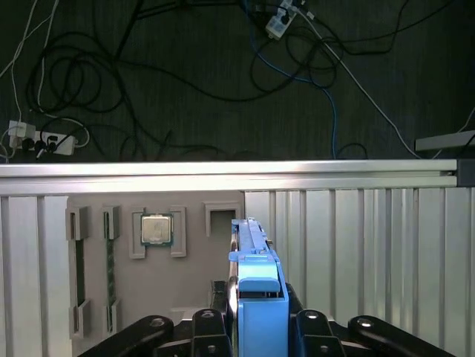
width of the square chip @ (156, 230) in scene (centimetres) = 3
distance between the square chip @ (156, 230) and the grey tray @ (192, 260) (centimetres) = 6
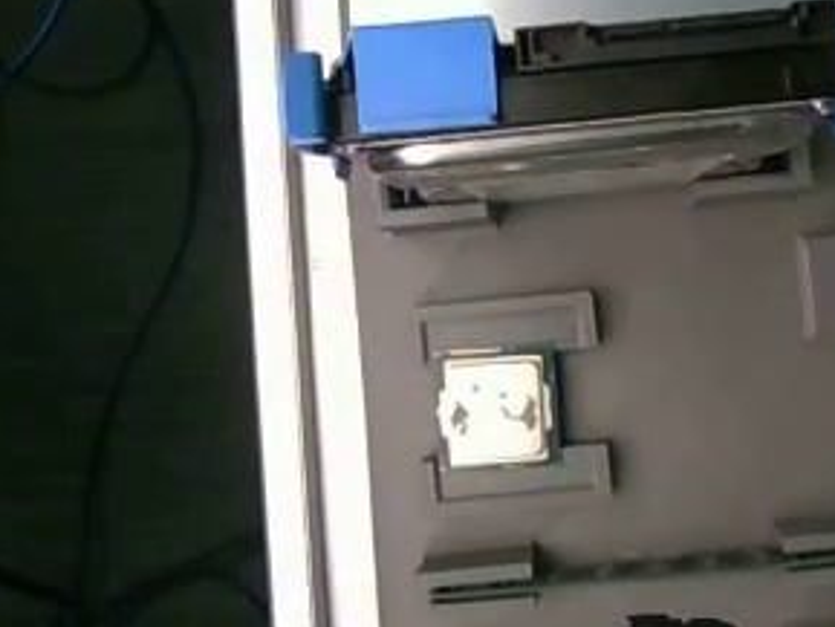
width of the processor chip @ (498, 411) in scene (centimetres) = 4
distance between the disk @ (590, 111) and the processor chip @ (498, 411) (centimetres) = 16
